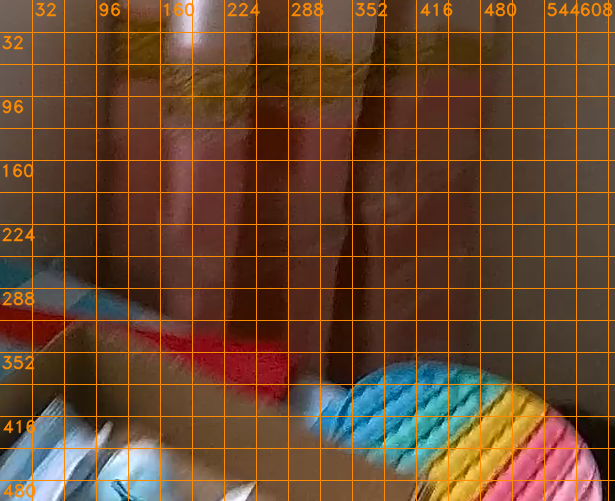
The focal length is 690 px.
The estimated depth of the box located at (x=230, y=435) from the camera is 38.5cm.
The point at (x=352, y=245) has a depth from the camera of 80.5cm.
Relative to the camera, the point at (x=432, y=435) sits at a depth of 46.6cm.
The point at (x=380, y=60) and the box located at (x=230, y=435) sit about 49.5cm from each other.
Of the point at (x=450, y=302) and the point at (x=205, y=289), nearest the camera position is the point at (x=205, y=289).
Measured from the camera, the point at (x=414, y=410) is 48.5cm away.
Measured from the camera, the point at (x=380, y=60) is 74.4cm away.
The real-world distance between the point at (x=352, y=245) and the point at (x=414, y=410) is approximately 34.3cm.
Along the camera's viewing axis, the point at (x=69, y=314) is 51.4cm out.
